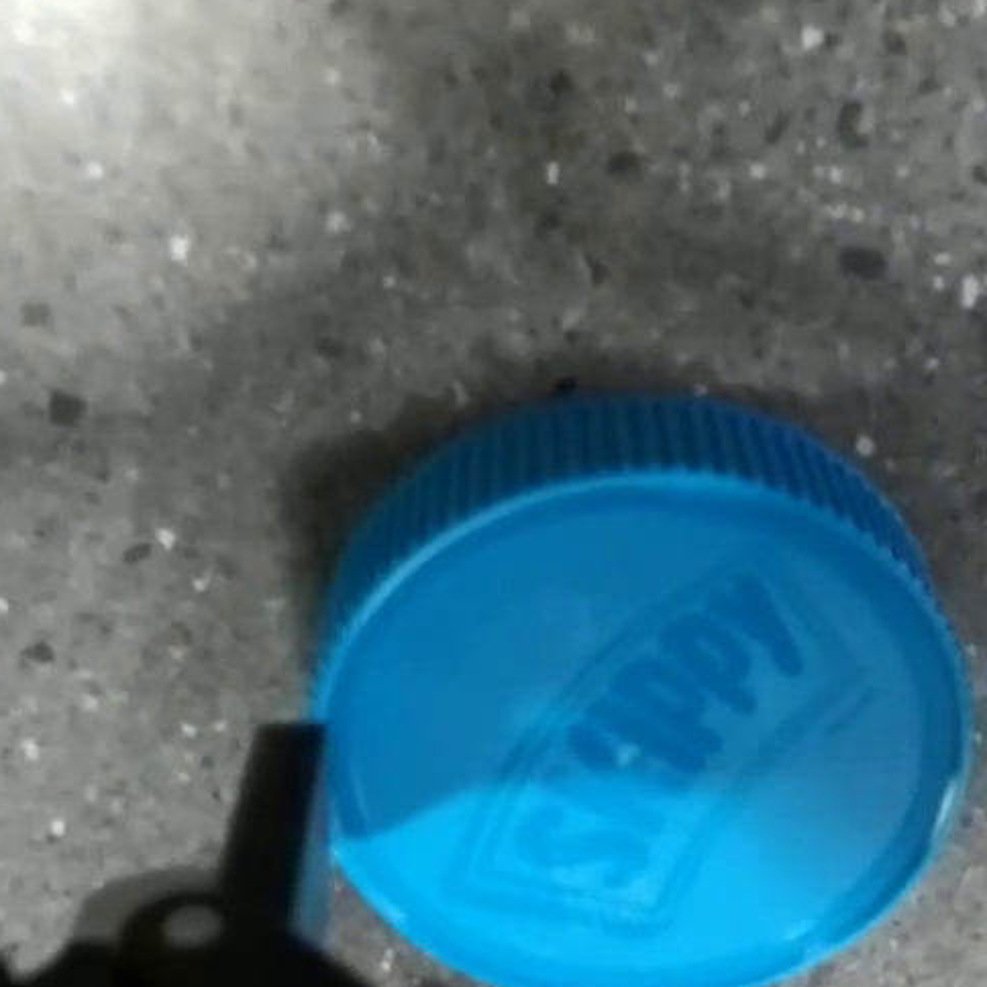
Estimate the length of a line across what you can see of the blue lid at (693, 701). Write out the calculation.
Actual size ≈ 6.8 cm
Endpoints: (315, 701), (969, 701)
Size in pixels = 969 - 315 = 654 px
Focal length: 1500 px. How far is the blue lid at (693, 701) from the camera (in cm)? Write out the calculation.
Distance from the camera = focal length · actual size / size in pixels = 1500 · 6.8 / 654 = 15.6 cm
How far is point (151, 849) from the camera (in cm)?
19.0
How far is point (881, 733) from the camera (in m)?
0.157
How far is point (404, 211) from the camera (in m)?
0.148
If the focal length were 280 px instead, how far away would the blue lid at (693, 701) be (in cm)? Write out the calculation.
Distance from the camera = focal length · actual size / size in pixels = 280 · 6.8 / 654 = 2.9 cm
